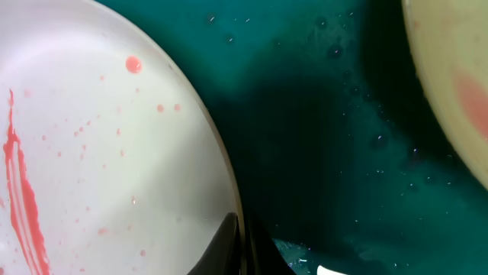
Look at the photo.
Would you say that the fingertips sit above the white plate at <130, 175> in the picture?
No
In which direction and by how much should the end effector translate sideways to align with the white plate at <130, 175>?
Left by 4.8 cm
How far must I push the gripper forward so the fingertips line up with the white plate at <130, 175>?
~1.8 cm
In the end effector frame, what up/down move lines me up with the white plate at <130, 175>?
Up by 1.2 cm
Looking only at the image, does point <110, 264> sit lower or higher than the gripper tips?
Lower
